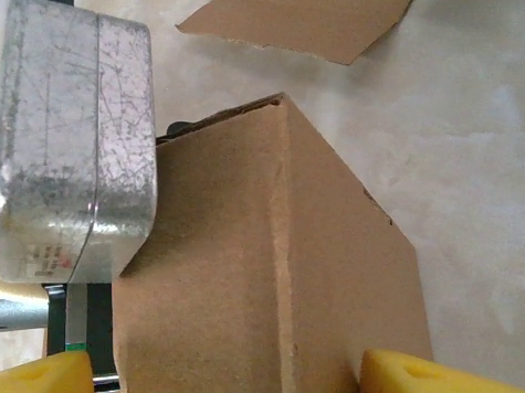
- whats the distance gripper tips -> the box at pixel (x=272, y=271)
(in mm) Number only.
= 29
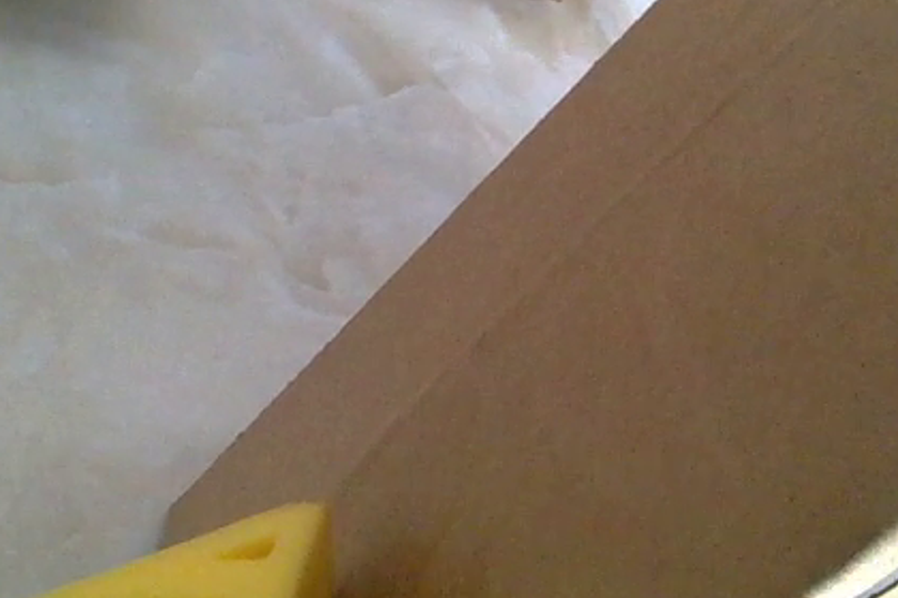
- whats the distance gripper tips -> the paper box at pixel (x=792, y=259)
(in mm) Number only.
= 51
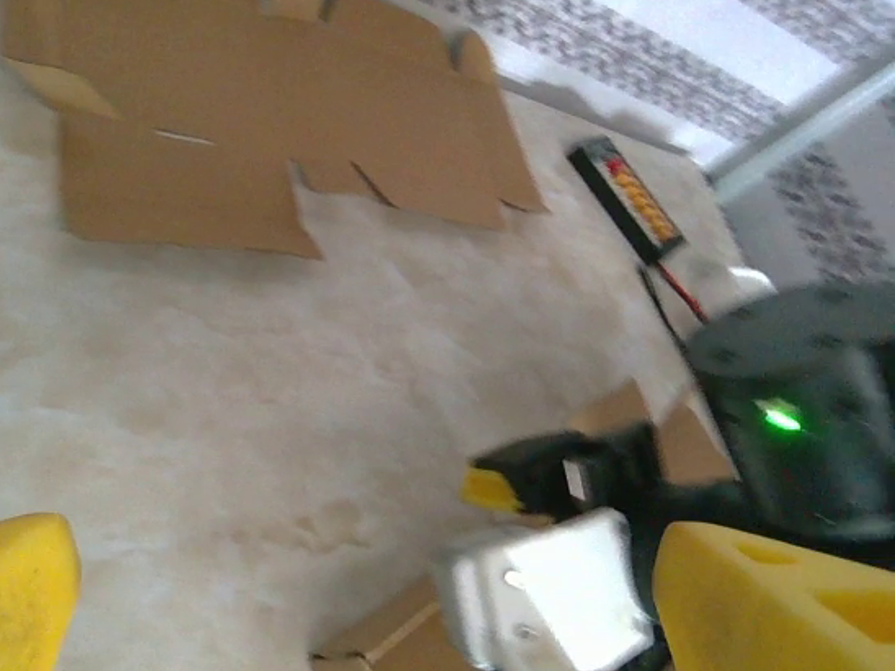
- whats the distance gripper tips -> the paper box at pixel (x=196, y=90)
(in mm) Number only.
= 412
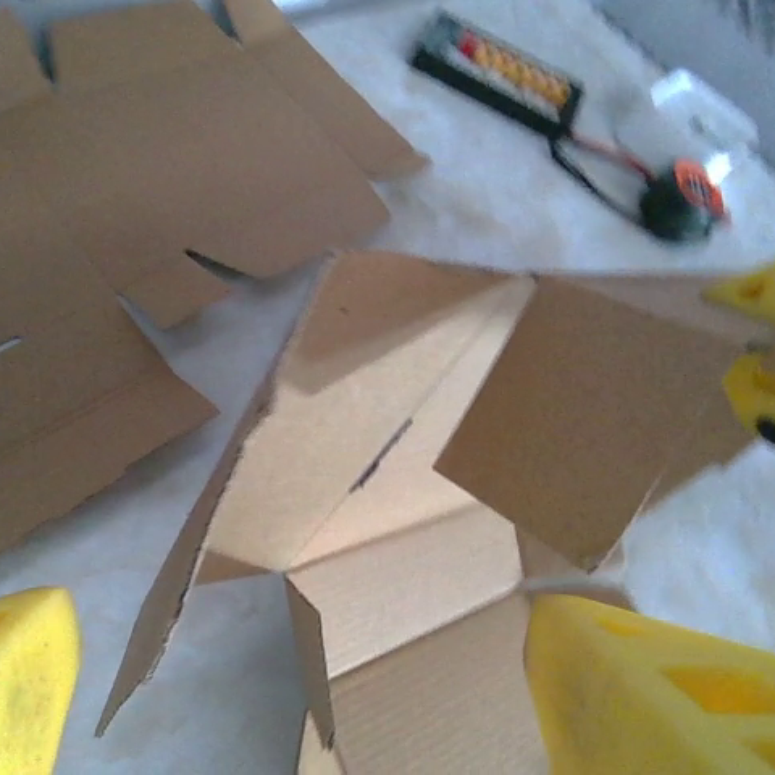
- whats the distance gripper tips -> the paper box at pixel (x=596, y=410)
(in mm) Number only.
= 80
